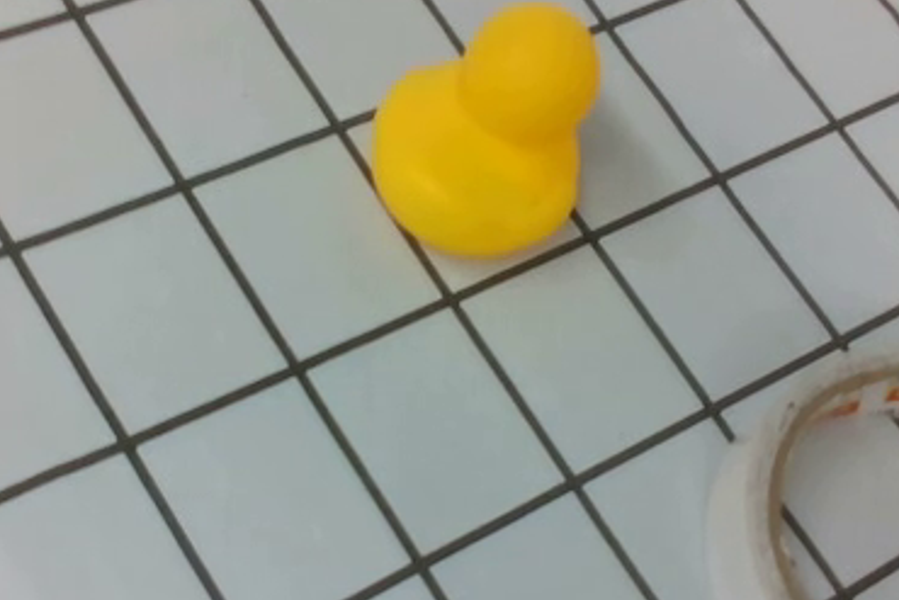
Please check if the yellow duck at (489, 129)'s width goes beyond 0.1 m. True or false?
False

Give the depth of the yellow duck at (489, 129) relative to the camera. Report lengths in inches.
12.2 in

